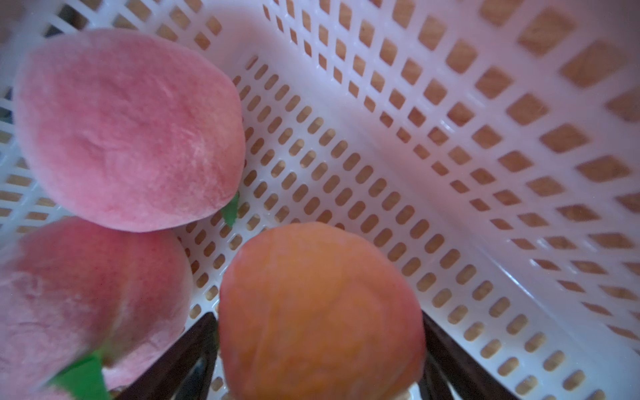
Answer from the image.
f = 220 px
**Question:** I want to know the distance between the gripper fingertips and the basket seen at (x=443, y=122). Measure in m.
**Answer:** Approximately 0.089 meters.

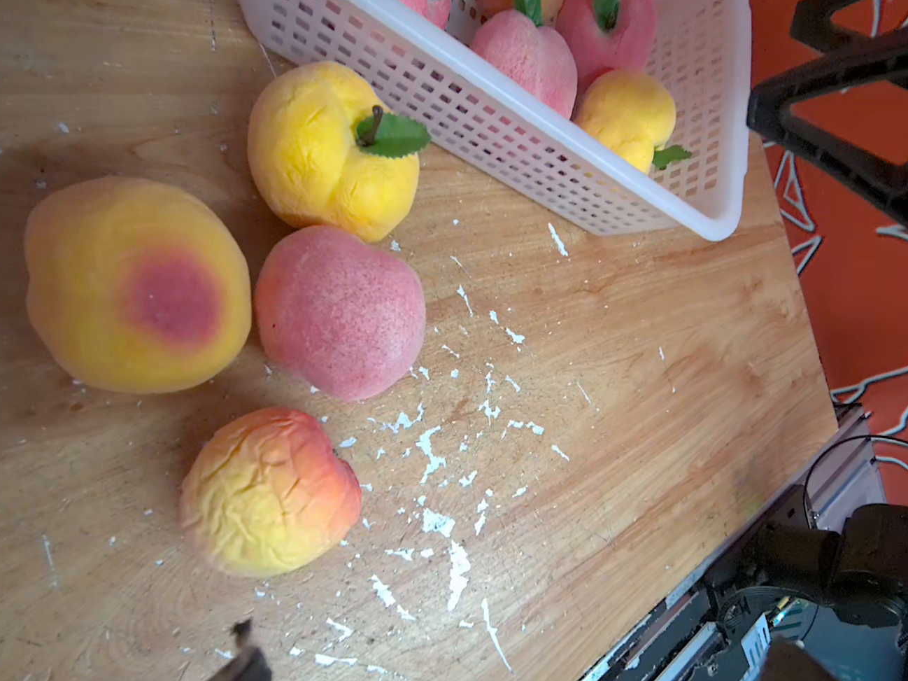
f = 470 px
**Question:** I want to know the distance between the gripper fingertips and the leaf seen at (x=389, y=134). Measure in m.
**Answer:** Approximately 0.217 meters.

